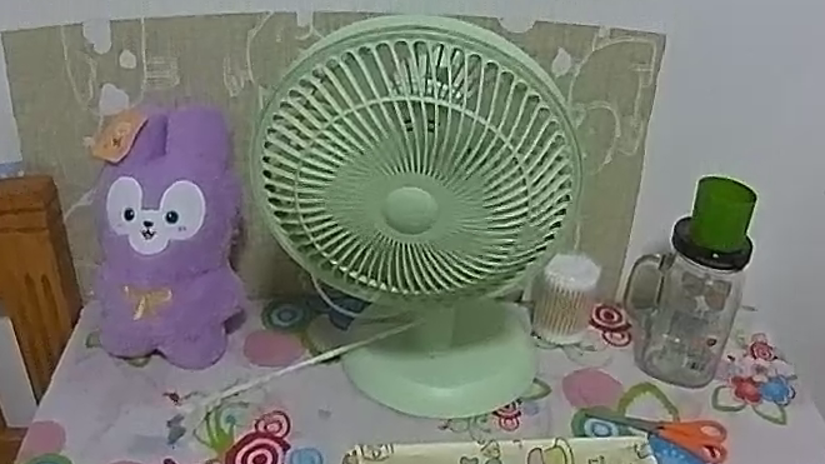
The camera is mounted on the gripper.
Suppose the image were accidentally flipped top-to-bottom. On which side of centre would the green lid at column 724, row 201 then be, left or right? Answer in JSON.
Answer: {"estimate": "right"}
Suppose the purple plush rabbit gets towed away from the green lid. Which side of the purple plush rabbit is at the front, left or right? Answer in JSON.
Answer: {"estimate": "left"}
